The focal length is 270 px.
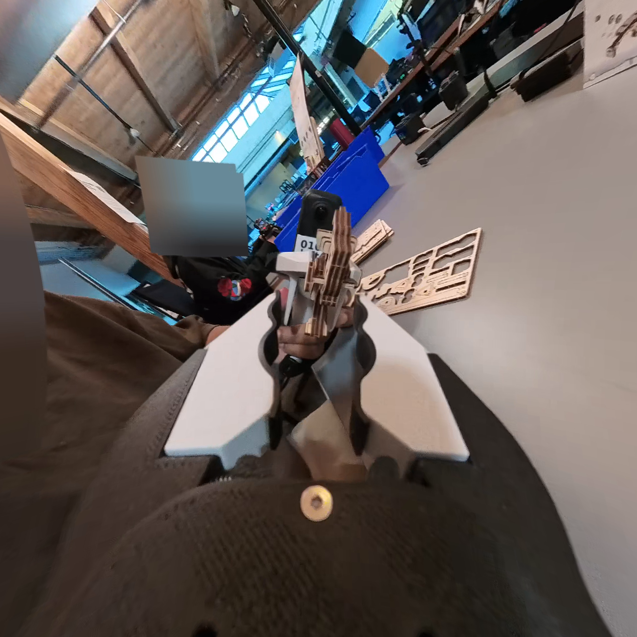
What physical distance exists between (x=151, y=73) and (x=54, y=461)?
559.8 cm

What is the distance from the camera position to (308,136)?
127.4cm

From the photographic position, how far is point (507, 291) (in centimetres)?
19.2

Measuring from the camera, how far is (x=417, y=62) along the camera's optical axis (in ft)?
6.616

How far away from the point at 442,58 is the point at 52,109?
3.663m

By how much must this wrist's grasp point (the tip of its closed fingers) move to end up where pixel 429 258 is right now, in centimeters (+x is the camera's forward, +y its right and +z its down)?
(14.1, 12.1, -5.2)

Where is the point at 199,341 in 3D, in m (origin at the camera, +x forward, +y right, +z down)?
(0.423, -0.189, 0.037)

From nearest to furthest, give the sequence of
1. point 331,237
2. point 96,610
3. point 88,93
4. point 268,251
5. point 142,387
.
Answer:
1. point 96,610
2. point 331,237
3. point 142,387
4. point 268,251
5. point 88,93

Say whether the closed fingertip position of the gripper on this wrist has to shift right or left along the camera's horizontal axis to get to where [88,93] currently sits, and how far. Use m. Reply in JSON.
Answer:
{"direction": "left", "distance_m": 2.853}

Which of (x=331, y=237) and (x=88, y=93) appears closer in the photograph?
(x=331, y=237)

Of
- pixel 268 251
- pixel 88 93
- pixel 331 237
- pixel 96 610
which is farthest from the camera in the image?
pixel 88 93

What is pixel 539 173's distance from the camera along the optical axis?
0.821ft

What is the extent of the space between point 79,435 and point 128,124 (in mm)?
5798

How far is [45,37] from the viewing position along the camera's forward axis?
1.699m

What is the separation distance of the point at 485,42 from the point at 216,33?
4561 mm

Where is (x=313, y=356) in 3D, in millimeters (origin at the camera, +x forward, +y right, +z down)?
(275, -5, 39)

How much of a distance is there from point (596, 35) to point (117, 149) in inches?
235.39

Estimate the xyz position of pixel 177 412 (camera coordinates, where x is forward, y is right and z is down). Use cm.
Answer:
(7.1, -3.7, 2.5)

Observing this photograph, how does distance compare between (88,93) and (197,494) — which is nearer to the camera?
(197,494)

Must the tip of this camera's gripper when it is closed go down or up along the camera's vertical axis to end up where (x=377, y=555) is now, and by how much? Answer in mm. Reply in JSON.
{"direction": "down", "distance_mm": 53}

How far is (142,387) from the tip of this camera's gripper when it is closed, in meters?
0.250

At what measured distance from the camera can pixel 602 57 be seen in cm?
26.5

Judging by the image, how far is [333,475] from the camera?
0.953 ft

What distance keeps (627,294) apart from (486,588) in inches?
6.81

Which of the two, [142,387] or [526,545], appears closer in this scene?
[526,545]

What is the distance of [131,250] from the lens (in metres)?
1.745

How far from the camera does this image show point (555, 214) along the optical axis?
0.673 feet
